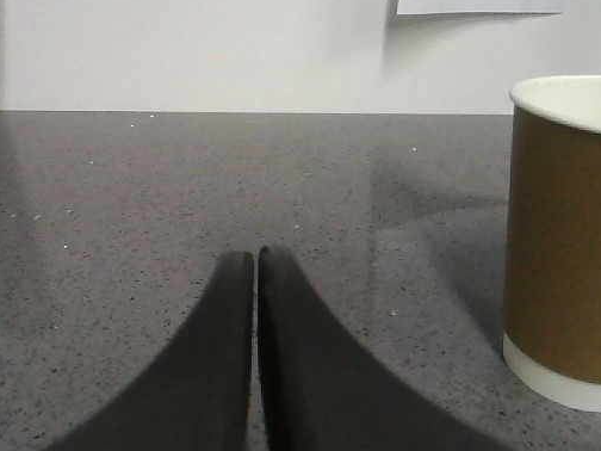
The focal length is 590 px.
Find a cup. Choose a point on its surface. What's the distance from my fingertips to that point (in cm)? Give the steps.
Where the fingertips would meet: pixel (253, 288), depth ≈ 12.0 cm
Cup: pixel (576, 251), depth ≈ 23.3 cm
Forward = object depth − fingertip depth = 23.3 − 12.0 = 11.3 cm
Right of the fingertips ≈ 12.7 cm
Down from the fingertips ≈ 1.3 cm
Total distance = √(forward² + right² + down²) = √(11.3² + 12.7² + 1.3²) = 17.0 cm
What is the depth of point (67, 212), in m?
0.44
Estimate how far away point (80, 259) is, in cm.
37.6
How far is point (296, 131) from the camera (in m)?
0.60
